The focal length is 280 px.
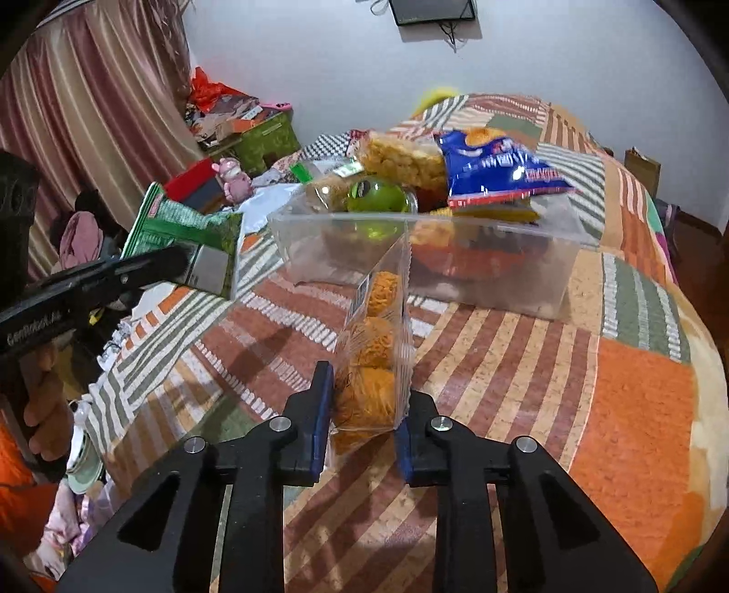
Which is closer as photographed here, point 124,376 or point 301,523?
point 301,523

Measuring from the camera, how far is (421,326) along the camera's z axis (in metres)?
0.20

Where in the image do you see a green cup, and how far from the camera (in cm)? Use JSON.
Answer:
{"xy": [380, 195], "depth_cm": 19.7}

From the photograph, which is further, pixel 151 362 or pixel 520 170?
pixel 151 362

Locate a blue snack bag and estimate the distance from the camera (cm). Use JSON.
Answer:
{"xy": [496, 168], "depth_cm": 15.0}

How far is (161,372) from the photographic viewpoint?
24.1cm

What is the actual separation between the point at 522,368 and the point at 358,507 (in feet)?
0.42

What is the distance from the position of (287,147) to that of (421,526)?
1890 mm

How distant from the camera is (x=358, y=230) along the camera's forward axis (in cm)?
20.5

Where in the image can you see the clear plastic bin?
[501, 269]

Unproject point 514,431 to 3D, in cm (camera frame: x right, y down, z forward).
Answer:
(8.7, 7.1, 12.6)

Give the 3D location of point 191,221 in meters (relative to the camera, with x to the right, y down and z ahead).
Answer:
(-0.095, -0.046, 0.137)

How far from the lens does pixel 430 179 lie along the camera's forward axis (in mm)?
212

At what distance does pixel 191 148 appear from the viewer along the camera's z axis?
53.22 inches

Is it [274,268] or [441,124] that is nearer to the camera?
[274,268]

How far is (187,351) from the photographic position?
0.825 feet

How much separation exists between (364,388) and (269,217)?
197mm

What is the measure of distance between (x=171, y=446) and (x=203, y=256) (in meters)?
0.16

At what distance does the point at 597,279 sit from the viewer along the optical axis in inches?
7.28

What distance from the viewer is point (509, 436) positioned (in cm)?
12.5
